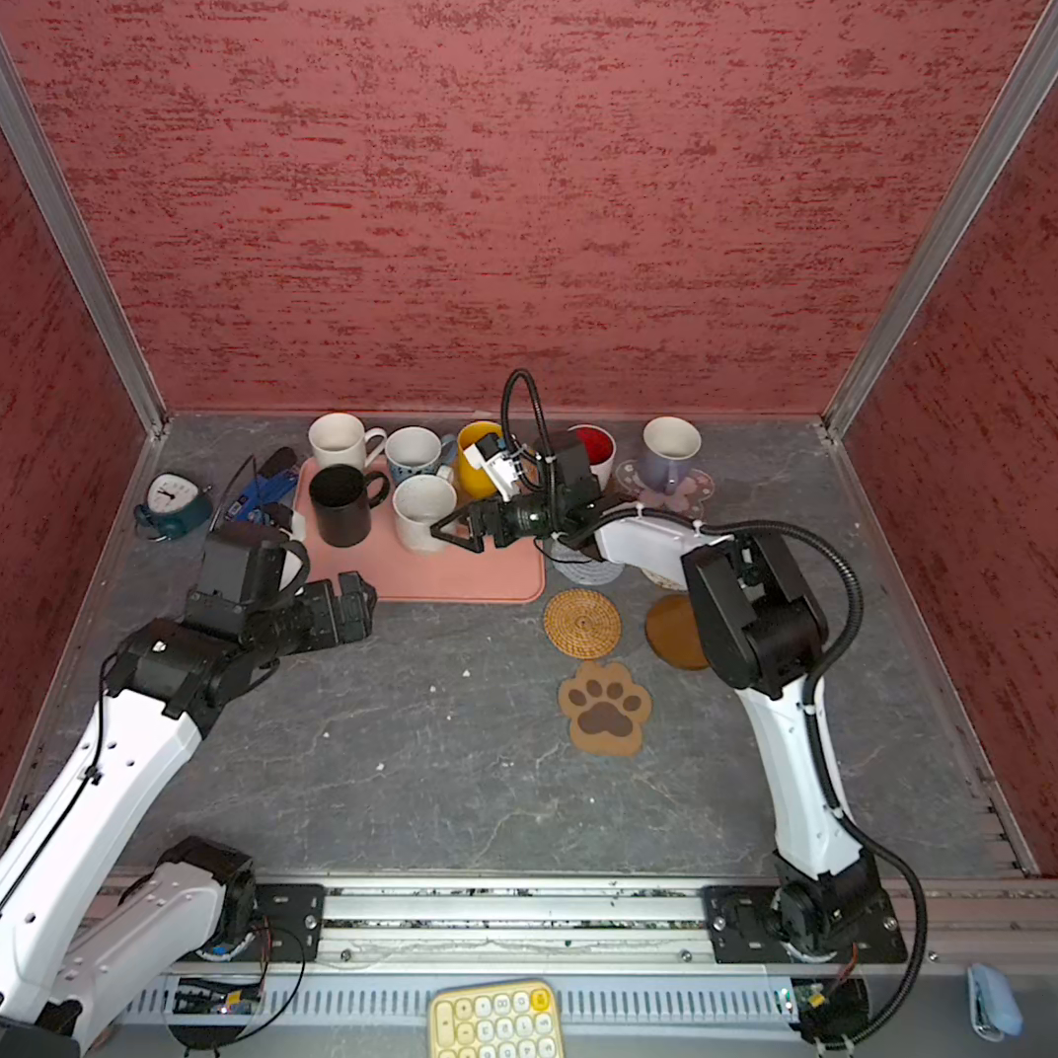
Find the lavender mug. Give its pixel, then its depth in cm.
(669, 447), 113.3 cm
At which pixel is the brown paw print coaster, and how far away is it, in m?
(606, 711), 0.912 m
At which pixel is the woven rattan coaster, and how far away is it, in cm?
(581, 624), 98.4 cm
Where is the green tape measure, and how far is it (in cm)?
(175, 505), 106.3 cm
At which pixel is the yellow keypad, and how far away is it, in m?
(506, 1021), 0.690 m
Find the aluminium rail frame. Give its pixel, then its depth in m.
(321, 962), 0.745 m
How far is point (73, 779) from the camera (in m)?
0.459
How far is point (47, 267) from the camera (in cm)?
97.4
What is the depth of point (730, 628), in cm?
60.6
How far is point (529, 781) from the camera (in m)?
0.858
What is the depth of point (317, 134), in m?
0.888
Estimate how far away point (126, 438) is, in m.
1.207
